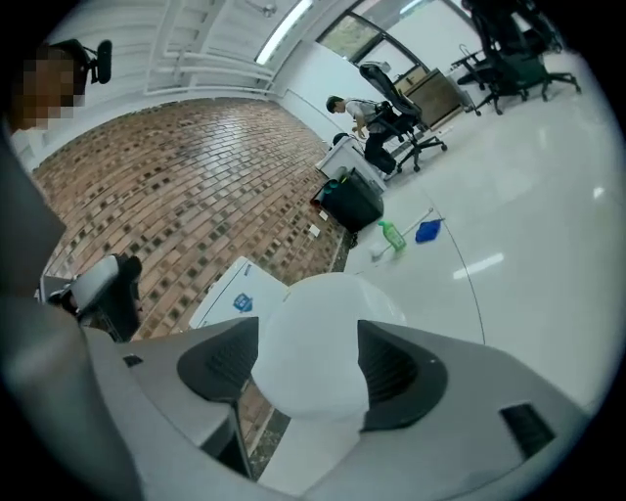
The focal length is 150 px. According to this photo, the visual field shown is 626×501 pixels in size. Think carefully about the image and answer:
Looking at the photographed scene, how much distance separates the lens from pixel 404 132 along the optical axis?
1181 mm

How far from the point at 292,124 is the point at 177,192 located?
89.25 inches

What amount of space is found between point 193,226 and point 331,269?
3.187ft

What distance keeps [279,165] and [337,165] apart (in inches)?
30.42

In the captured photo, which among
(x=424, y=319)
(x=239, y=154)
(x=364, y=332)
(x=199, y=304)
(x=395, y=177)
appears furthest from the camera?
(x=395, y=177)

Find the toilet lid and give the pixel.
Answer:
[315, 354]

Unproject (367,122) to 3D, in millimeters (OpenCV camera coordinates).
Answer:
(646, -1349, 1251)

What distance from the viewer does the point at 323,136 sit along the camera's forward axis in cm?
243.1

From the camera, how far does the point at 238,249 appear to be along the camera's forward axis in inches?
31.07

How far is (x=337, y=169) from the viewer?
1625mm

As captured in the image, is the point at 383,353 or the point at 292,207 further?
the point at 292,207

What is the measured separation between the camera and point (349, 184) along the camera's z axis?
1204 mm

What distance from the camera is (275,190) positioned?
1158mm

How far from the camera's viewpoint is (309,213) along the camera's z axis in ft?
4.23

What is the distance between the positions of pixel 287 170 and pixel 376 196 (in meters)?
0.94

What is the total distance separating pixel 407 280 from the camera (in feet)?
2.17

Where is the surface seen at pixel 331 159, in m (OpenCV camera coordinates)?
(0.288, -1.085, 1.644)

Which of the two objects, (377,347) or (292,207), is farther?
(292,207)
